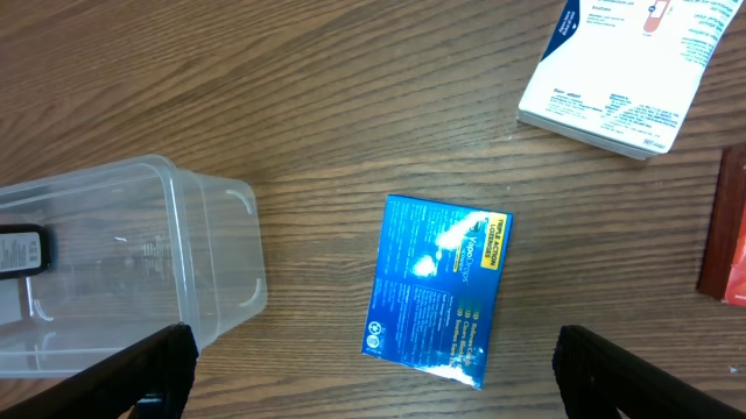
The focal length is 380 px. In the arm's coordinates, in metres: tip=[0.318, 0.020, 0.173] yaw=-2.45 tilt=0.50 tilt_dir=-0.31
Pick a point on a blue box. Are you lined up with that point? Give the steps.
Blue box: pixel (444, 240)
Going straight down, the gripper lands at: (438, 258)
Gap right in the picture ≈ 0.003 m
Gap up in the picture ≈ 0.012 m
Picture right, in the arm's axes = (cos(yaw), sin(yaw)) = (cos(-2.45), sin(-2.45)) = (-0.770, -0.638)
Picture up, in the arm's axes = (-sin(yaw), cos(yaw)) = (0.638, -0.770)
Move = gap right * picture right + gap up * picture up = 0.003 * (-0.770, -0.638) + 0.012 * (0.638, -0.770) = (0.005, -0.011) m
Target = tip + move = (0.318, 0.020) + (0.005, -0.011) = (0.323, 0.009) m
Length of the move = sqrt(0.005^2 + (-0.011)^2) = 0.012 m
Lined up (within 0.02 m)? 0.012 < 0.02, so yes
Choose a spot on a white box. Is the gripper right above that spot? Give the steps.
White box: pixel (620, 70)
Going straight down, the gripper lands at: (438, 258)
Gap right in the picture ≈ 0.097 m
Gap up in the picture ≈ 0.108 m
Picture right, in the arm's axes = (cos(yaw), sin(yaw)) = (cos(-2.45), sin(-2.45)) = (-0.770, -0.638)
Picture up, in the arm's axes = (-sin(yaw), cos(yaw)) = (0.638, -0.770)
Move = gap right * picture right + gap up * picture up = 0.097 * (-0.770, -0.638) + 0.108 * (0.638, -0.770) = (-0.006, -0.145) m
Target = tip + move = (0.318, 0.020) + (-0.006, -0.145) = (0.312, -0.125) m
Length of the move = sqrt((-0.006)^2 + (-0.145)^2) = 0.145 m
Lined up (within 0.02 m)? 0.145 >= 0.02, so no
